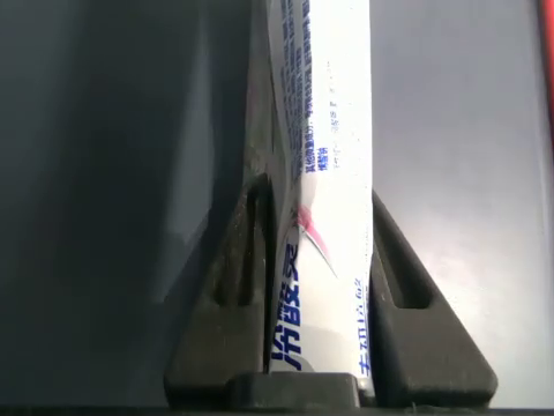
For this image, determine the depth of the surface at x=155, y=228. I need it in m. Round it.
about 0.14 m
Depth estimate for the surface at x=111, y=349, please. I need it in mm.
about 127 mm
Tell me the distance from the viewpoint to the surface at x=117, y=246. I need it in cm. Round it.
about 14 cm
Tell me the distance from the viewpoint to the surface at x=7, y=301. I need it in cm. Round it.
about 13 cm
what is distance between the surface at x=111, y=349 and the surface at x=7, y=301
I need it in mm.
about 40 mm
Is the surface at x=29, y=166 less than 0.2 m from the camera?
yes
